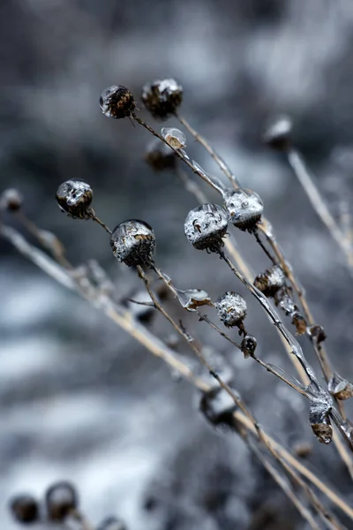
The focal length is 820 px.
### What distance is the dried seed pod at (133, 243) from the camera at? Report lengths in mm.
190

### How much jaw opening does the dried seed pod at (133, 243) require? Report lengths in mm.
11

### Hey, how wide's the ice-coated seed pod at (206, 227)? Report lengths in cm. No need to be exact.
1

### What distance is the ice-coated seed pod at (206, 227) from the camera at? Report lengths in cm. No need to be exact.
19

